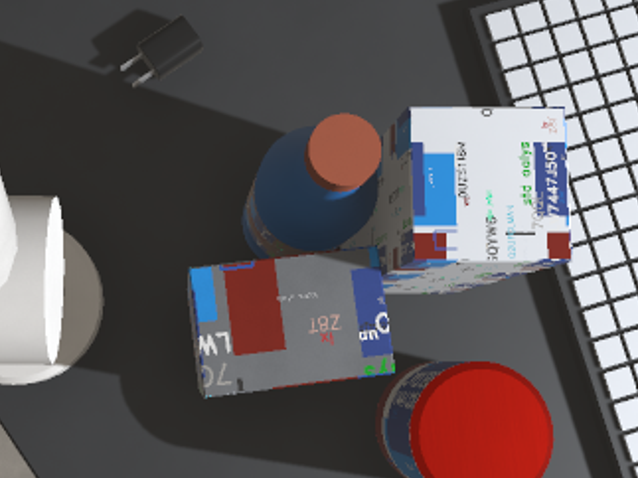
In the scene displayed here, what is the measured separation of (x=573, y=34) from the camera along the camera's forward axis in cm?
70.5

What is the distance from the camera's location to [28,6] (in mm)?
683

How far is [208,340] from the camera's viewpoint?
521 mm

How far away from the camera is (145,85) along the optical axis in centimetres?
68.6

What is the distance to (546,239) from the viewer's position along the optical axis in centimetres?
48.3

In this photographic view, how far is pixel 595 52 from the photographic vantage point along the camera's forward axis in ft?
2.314

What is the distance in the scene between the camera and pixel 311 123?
696mm
